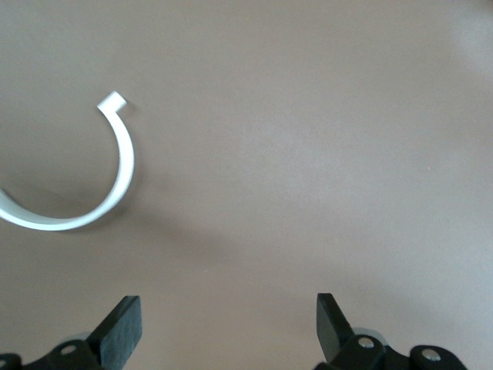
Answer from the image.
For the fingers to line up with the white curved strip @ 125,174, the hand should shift 13 cm to the left.
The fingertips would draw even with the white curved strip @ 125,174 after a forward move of 17 cm.
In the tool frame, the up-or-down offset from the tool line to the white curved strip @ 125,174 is 6 cm up.
